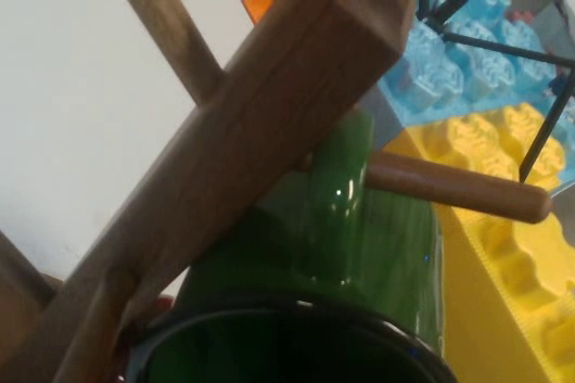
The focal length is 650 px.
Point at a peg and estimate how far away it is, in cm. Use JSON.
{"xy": [462, 187], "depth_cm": 16.0}
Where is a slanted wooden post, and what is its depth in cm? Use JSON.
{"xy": [250, 141], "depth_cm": 15.1}
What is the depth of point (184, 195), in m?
0.170
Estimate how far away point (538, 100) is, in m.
1.239
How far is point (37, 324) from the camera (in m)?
0.249
